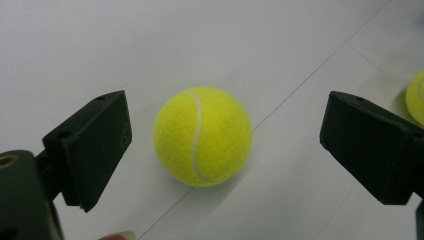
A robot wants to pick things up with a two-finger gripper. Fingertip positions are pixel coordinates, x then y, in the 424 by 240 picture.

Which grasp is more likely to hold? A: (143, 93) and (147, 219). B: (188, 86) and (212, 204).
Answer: B

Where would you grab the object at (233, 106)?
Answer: [[140, 127], [264, 152]]

